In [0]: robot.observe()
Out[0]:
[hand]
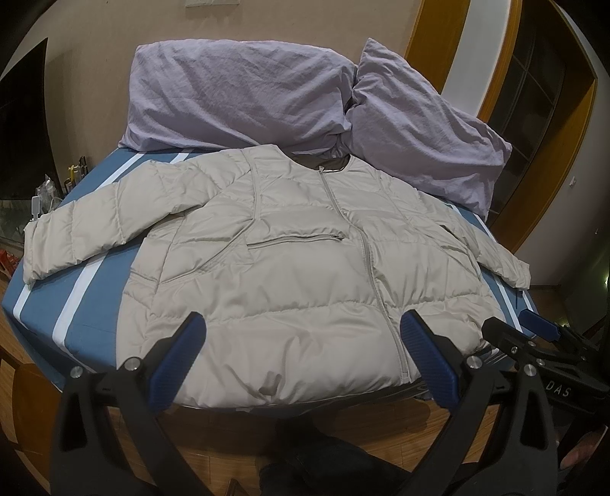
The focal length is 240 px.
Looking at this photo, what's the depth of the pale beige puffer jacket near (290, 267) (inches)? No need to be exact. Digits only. 10
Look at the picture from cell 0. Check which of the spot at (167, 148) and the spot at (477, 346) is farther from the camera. spot at (167, 148)
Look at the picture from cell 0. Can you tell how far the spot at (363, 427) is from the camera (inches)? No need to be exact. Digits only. 29
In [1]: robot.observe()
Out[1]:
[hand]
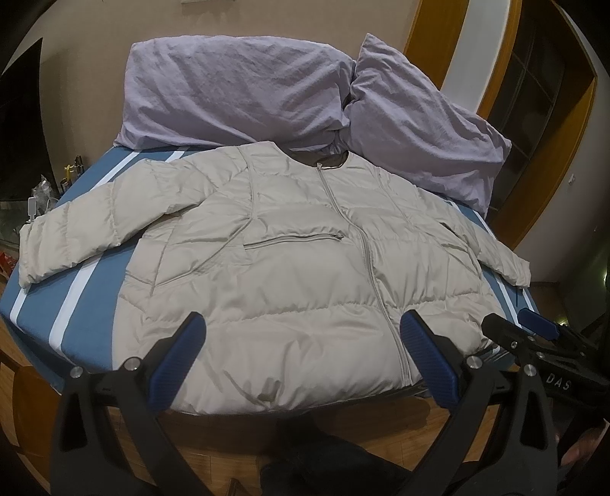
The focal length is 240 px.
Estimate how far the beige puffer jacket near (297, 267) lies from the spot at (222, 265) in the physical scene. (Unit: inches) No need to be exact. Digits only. 3
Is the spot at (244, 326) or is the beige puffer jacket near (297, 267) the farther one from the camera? beige puffer jacket near (297, 267)
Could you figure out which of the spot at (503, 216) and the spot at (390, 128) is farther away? spot at (503, 216)
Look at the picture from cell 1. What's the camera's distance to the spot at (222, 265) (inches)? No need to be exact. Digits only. 10
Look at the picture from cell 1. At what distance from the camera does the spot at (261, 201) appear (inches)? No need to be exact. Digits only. 15
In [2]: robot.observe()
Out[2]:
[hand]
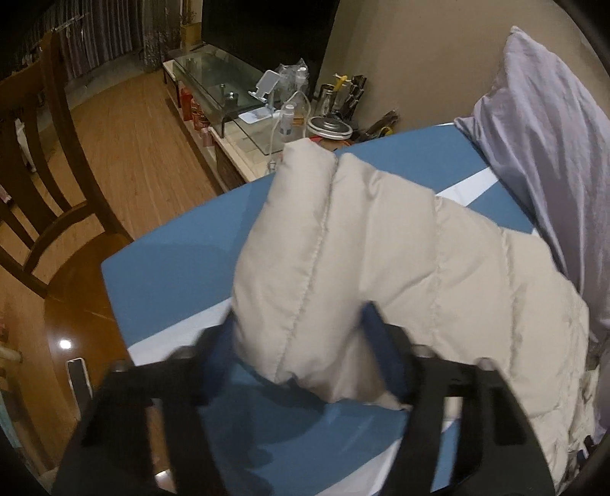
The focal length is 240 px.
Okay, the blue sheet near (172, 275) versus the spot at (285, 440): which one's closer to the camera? spot at (285, 440)
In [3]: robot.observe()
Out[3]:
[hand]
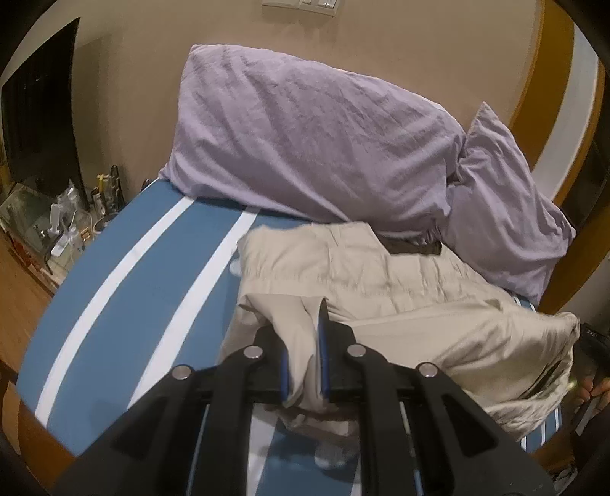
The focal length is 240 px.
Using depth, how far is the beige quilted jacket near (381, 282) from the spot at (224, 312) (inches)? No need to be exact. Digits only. 9
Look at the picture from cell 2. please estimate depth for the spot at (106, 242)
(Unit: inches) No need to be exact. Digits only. 18
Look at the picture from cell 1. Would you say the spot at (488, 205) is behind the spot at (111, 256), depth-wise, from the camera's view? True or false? true
